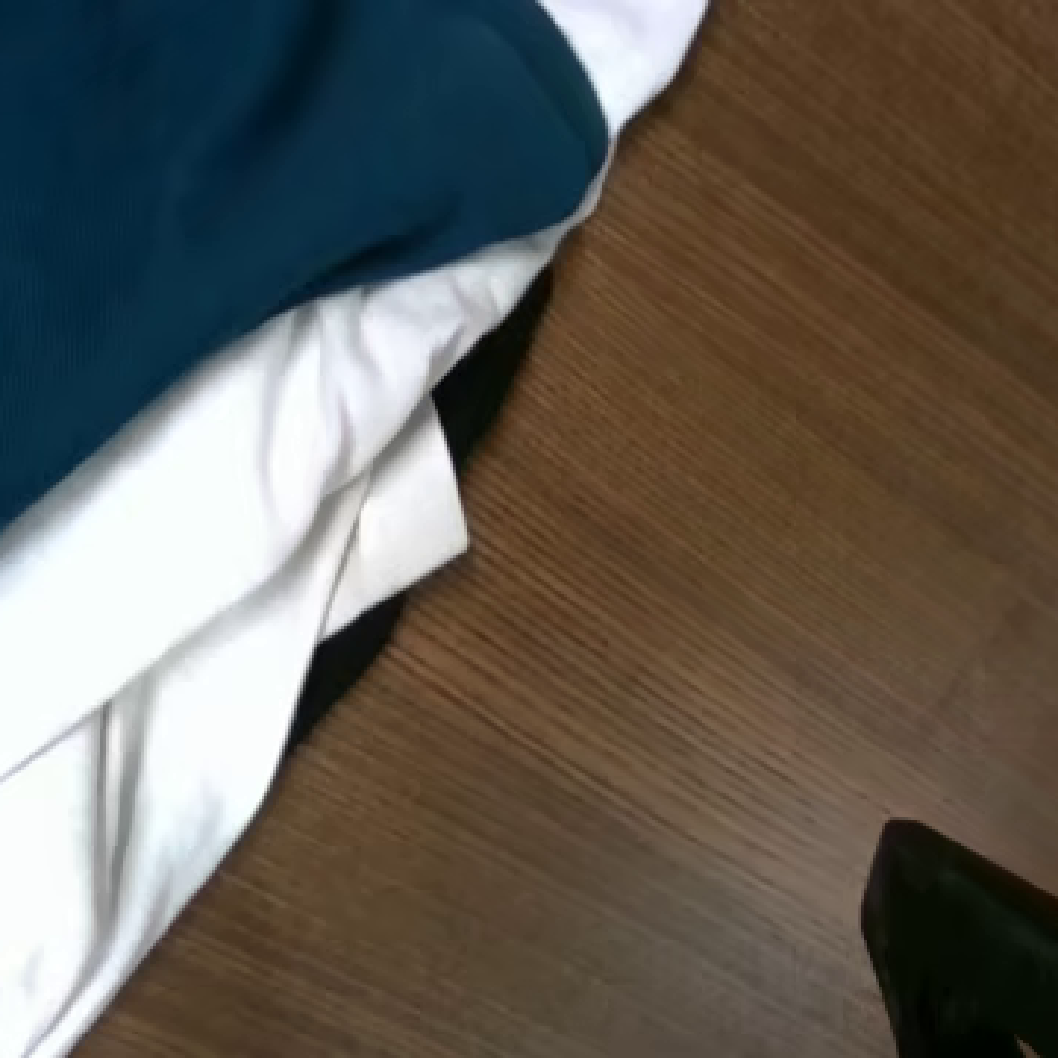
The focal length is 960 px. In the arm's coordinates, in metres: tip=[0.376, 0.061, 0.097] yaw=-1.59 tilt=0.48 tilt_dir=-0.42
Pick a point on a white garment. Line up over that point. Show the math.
White garment: pixel (254, 515)
Where the gripper would land: (313, 684)
Gap right in the image: about -0.014 m
Gap up in the image: about 0.036 m
Image right, in the arm's axes = (cos(yaw), sin(yaw)) = (cos(-1.59), sin(-1.59)) = (-0.019, -1.000)
Image up, in the arm's axes = (-sin(yaw), cos(yaw)) = (1.000, -0.019)
Move = gap right * image right + gap up * image up = -0.014 * (-0.019, -1.000) + 0.036 * (1.000, -0.019) = (0.036, 0.013) m
New position = tip + move = (0.376, 0.061) + (0.036, 0.013) = (0.412, 0.074) m
Distance to move = sqrt(0.036^2 + 0.013^2) = 0.038 m
Lined up already (within 0.02 m)? 0.038 >= 0.02, so no
